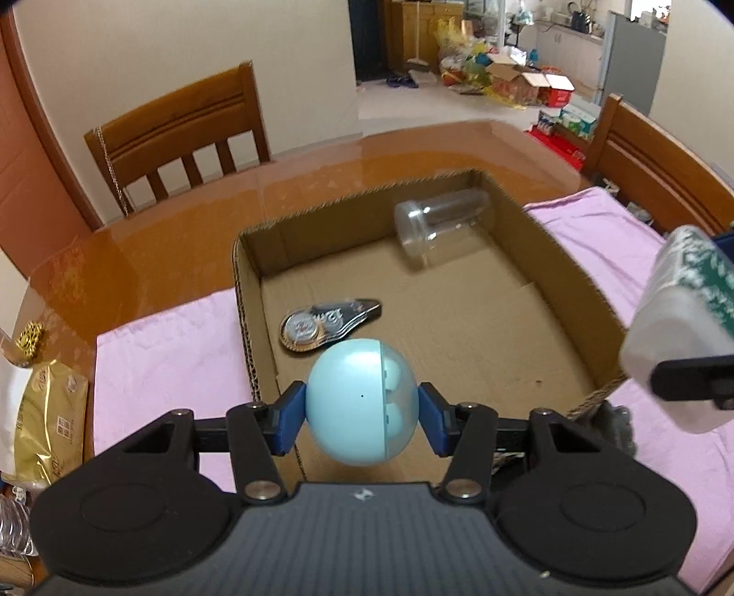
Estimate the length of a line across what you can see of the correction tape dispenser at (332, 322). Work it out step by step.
Real size: about 8.7 cm
Endpoints: (279, 337), (381, 310)
Apparent size = sqrt((381 - 279)^2 + (337 - 310)^2) = 106 px
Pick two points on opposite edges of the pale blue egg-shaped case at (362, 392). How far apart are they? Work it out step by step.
Real size: about 5.6 cm
Endpoints: (362, 338), (362, 466)
Apparent size = 466 - 338 = 128 px
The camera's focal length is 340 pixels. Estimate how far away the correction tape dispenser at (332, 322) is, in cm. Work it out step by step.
Depth = focal length * real size / apparent size = 340 * 8.7 / 106 = 27.9 cm
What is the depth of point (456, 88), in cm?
267.2
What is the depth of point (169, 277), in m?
0.355
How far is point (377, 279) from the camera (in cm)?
31.4
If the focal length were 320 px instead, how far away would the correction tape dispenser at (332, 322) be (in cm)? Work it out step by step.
Depth = focal length * real size / apparent size = 320 * 8.7 / 106 = 26.3 cm
